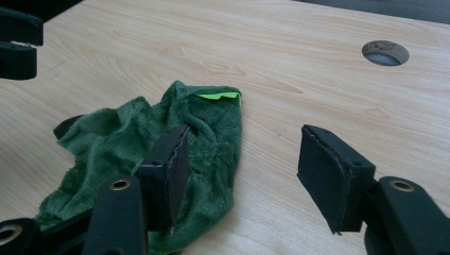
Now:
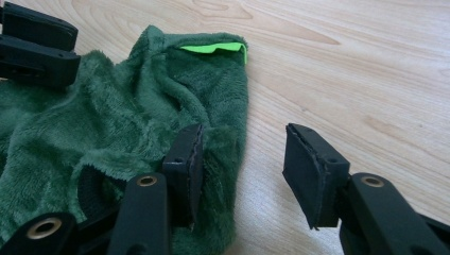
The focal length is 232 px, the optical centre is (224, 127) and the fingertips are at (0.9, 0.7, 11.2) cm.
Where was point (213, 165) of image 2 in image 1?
[220, 166]
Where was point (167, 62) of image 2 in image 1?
[189, 104]
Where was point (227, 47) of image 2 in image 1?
[228, 95]
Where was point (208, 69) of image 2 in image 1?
[216, 109]
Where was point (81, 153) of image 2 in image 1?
[133, 161]
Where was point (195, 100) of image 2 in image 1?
[208, 128]
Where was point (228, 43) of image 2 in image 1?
[229, 92]
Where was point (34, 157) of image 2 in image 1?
[107, 162]
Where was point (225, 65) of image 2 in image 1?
[227, 106]
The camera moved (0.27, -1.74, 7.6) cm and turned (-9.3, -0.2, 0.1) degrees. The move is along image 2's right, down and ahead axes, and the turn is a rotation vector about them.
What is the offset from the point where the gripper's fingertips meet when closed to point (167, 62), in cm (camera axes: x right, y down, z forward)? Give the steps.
In image 1: (189, 104)
Lens distortion: small
Without the rotation = (189, 104) rotated by (9.3, 0.2, -0.1) degrees = (189, 65)
Disparity in x = 189 - 167 = 22 px
Pixels from centre = 189 - 224 = -35 px
Depth = (focal length * move right - pixels from centre * move ahead) / disparity = (232 * 0.27 - (-35) * 7.6) / 22 = (62.64 - (-266)) / 22 = 328.64 / 22 = 14.9 cm
Right of the camera = (x - centre x) * depth / focal length = (167 - 224) * 14.9 / 232 = -3.7 cm
Down from the camera = (y - centre y) * depth / focal length = (62 - 127) * 14.9 / 232 = -4.2 cm
From the fingertips = (right, down, depth) - fingertips = (-3.7, -4.2, 14.9) - (0.9, 0.7, 11.2) = (-4.6, -4.9, 3.7) cm
Is that point where the fingertips would close? no
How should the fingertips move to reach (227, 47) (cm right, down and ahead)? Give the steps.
In image 1: (228, 95)
Lens distortion: small
Without the rotation = (228, 95) rotated by (9.3, 0.2, -0.1) degrees = (229, 55)
Disparity in y = 55 - 47 = 8 px, too small to triangulate
Depth by eye ~ 14.8 cm
Right of the camera = (x - centre x) * depth / focal length = (227 - 224) * 14.8 / 232 = 0.2 cm
Down from the camera = (y - centre y) * depth / focal length = (47 - 127) * 14.8 / 232 = -5.1 cm
From the fingertips = (right, down, depth) - fingertips = (0.2, -5.1, 14.8) - (0.9, 0.7, 11.2) = (-0.7, -5.8, 3.6) cm
Is that point where the fingertips would close? no
